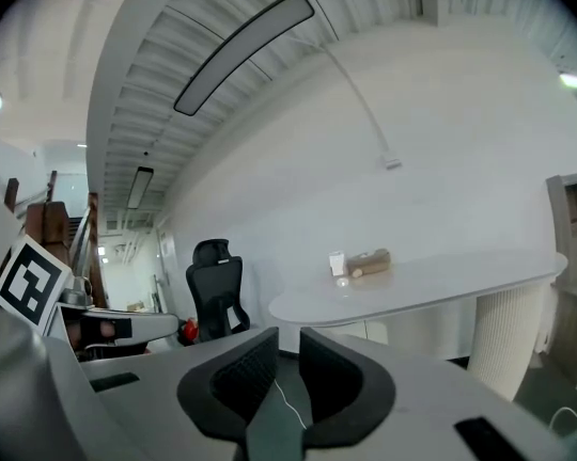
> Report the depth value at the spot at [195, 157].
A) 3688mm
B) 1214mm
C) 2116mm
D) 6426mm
C
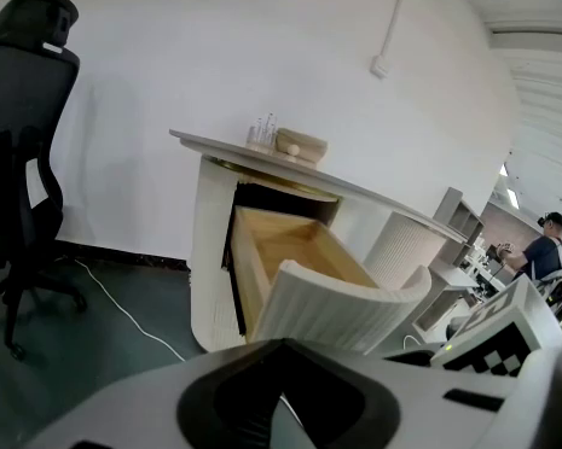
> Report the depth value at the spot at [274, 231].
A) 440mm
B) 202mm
A
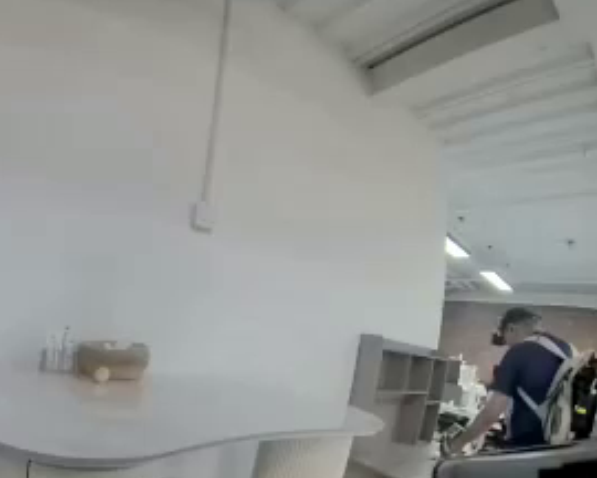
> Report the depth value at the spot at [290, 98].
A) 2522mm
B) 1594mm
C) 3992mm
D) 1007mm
B
